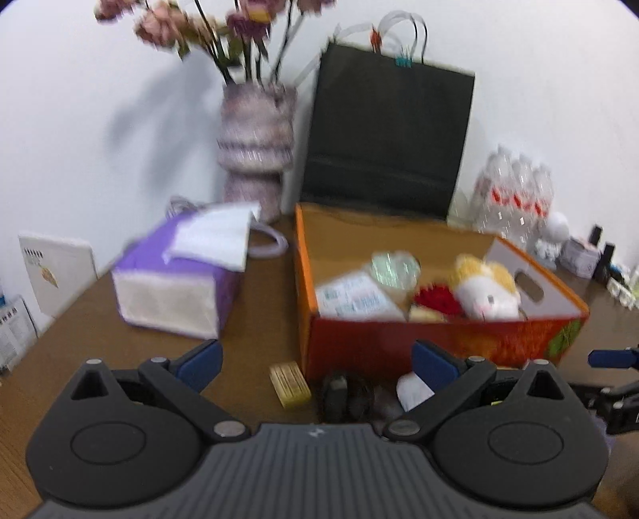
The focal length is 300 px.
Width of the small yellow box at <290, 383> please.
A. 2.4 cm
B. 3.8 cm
A
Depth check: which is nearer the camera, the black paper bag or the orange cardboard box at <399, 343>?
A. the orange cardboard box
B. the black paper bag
A
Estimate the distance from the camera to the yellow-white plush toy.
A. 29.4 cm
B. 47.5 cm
A
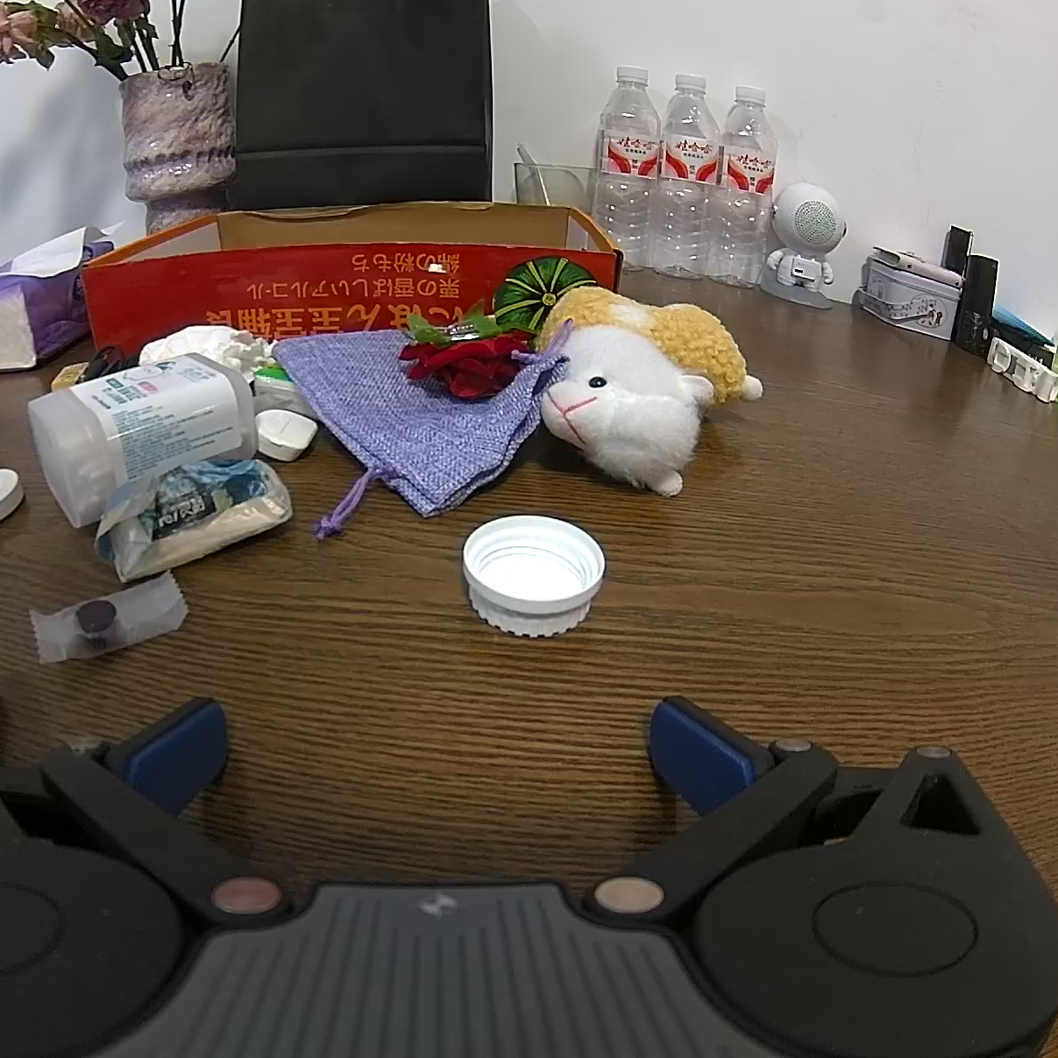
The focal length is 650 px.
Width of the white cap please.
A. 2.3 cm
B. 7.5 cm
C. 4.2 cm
C
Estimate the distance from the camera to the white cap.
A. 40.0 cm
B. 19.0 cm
B
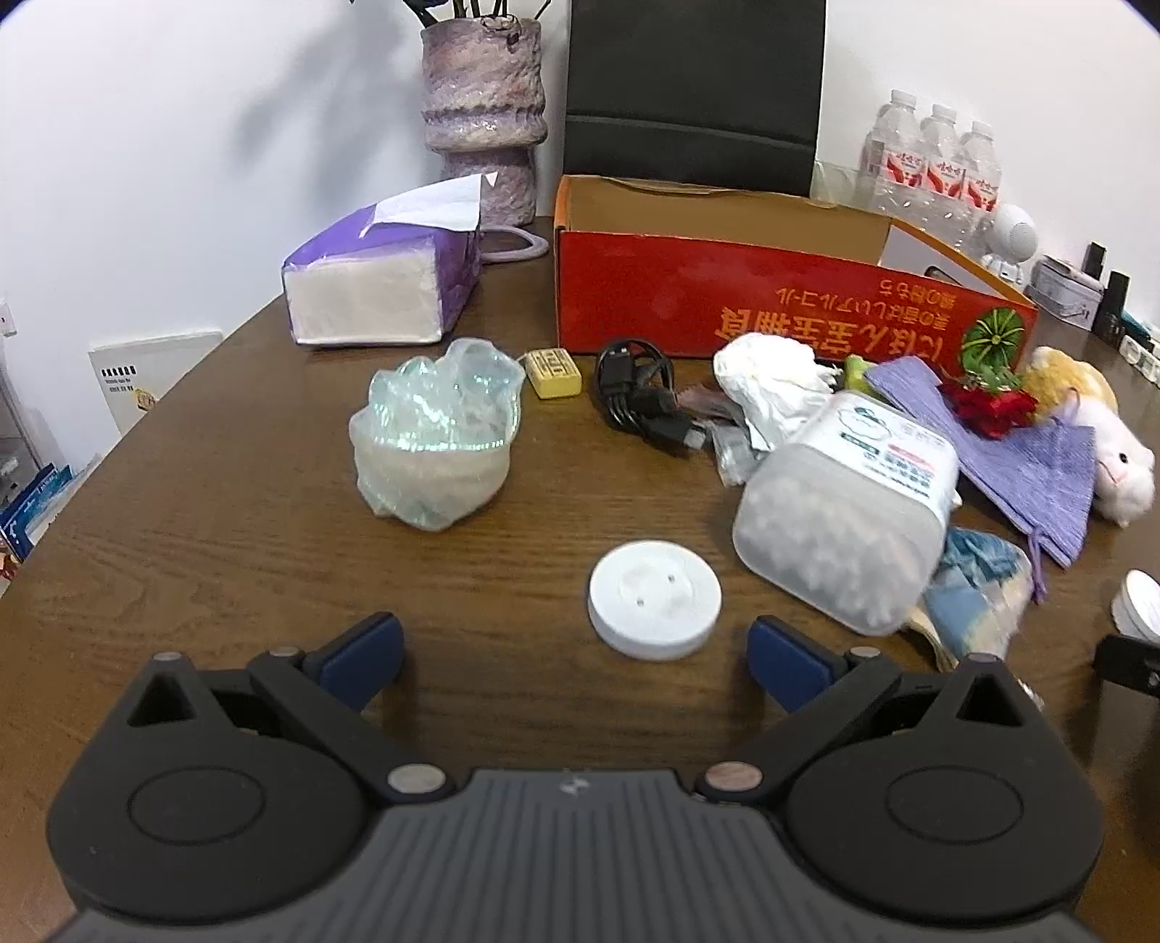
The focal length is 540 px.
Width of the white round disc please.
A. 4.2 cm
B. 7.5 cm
A
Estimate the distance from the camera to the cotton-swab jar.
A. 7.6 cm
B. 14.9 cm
B
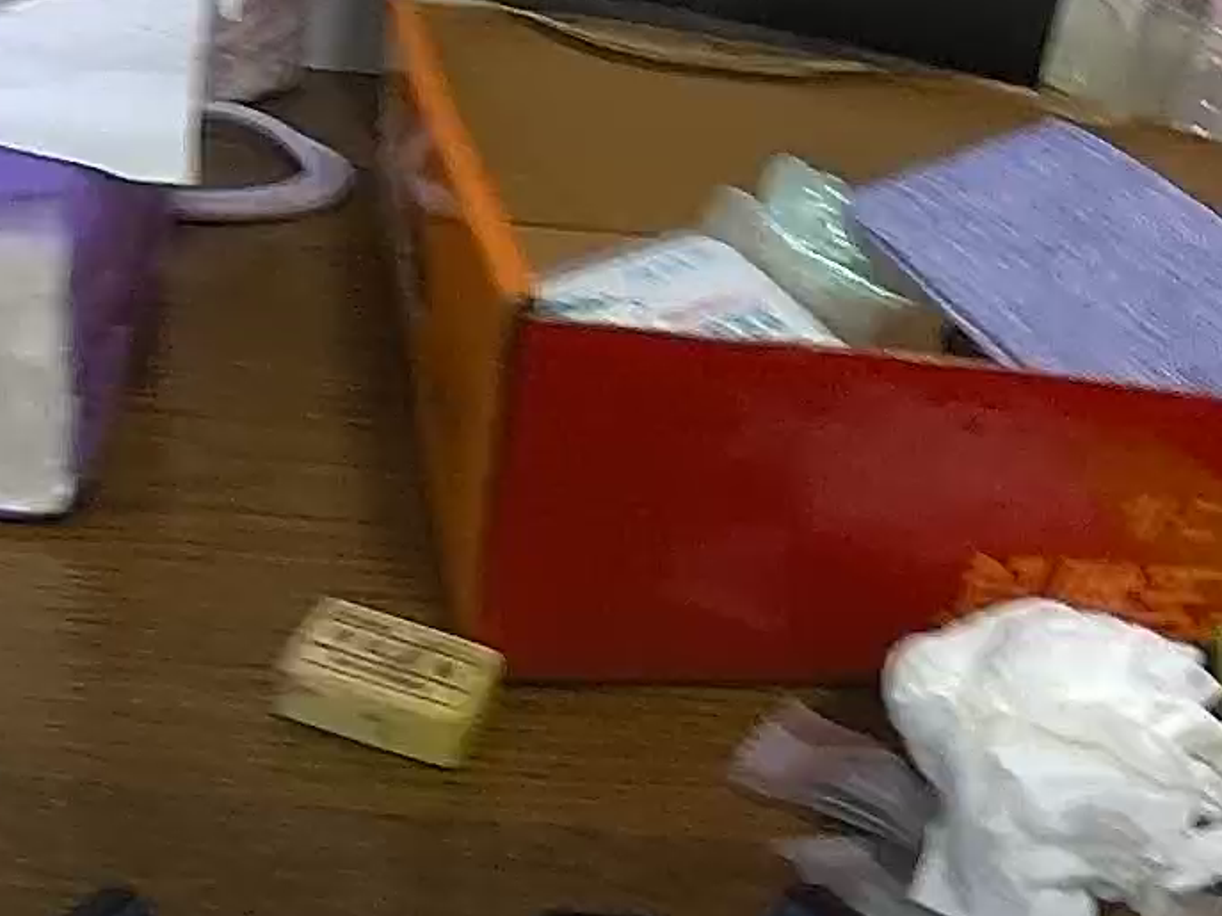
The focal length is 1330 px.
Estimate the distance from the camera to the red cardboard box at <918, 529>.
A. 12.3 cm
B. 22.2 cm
B
